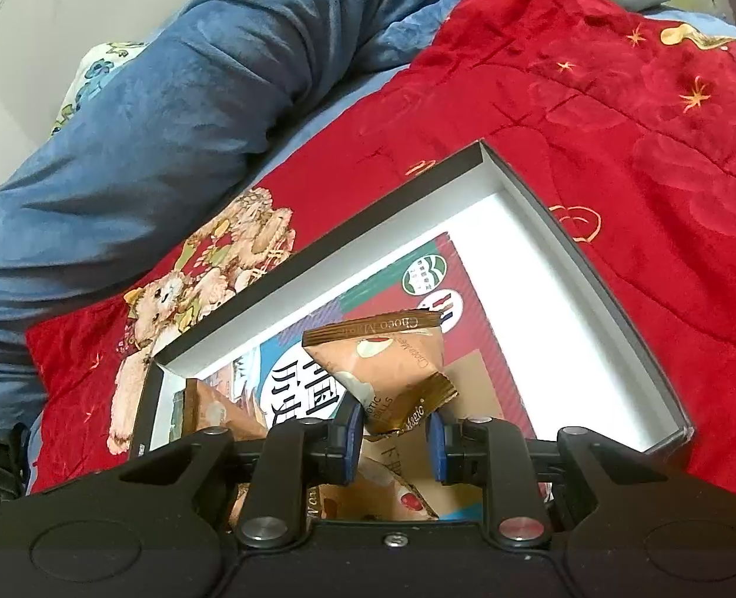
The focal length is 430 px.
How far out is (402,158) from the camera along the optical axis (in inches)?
15.32

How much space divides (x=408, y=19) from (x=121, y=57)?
2.160 feet

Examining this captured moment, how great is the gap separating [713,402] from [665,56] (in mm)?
302

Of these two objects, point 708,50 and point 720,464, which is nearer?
point 720,464

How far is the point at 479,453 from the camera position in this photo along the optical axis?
91 millimetres

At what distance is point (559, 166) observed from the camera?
263 millimetres

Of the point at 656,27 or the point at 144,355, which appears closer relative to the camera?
the point at 656,27

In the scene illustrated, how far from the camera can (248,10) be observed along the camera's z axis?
0.522 m

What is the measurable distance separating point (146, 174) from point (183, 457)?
599mm

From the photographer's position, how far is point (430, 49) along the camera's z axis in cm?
51.4

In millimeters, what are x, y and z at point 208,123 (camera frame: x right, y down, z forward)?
(-234, -252, 571)

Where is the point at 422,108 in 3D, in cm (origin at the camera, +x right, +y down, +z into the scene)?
(5.7, -20.3, 43.5)

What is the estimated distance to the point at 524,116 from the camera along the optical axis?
0.319 metres

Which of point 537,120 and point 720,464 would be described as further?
point 537,120

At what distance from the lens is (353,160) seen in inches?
17.87

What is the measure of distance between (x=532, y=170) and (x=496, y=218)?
54mm

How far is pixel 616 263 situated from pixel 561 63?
0.792 ft

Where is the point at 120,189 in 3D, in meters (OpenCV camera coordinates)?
(-0.369, -0.160, 0.561)

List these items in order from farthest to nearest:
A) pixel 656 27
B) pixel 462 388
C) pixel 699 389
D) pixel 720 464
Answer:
pixel 656 27 > pixel 462 388 > pixel 699 389 > pixel 720 464

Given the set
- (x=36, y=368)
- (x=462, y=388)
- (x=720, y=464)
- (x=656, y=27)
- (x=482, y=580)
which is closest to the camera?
(x=482, y=580)

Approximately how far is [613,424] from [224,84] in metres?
0.622

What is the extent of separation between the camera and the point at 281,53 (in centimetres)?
57.5

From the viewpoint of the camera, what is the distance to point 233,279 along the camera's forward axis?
1.438 ft
